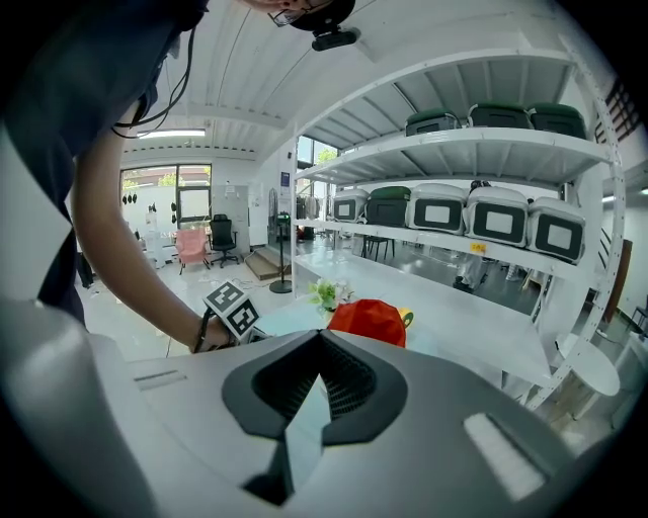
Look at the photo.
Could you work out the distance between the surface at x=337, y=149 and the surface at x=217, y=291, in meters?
1.87
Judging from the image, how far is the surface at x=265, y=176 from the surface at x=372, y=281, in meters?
4.20
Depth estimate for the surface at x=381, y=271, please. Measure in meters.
1.22
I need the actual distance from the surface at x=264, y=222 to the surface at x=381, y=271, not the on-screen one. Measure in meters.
3.62
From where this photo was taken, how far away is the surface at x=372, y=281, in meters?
1.03
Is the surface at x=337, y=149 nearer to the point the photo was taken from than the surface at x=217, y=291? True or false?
false
